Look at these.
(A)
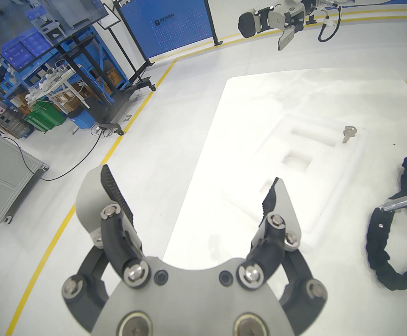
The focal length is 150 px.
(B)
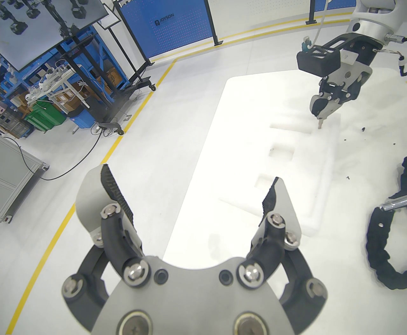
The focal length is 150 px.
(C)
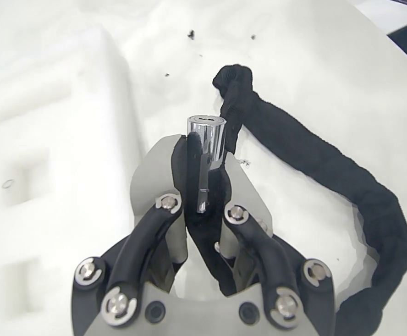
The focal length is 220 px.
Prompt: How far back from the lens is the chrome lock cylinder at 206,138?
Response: 4.1 inches

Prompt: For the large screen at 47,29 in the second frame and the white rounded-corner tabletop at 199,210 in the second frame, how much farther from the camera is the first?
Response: 31.3 inches

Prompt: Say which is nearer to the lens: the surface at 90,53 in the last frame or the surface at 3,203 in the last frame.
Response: The surface at 3,203 in the last frame

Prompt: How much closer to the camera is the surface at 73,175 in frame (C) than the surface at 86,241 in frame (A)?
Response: 39.2 inches

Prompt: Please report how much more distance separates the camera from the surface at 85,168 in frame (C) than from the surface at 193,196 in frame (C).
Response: 2.9 inches

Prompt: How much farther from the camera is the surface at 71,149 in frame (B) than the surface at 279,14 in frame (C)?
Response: 79.7 inches

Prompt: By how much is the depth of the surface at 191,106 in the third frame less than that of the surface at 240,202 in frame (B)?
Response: 3.9 inches

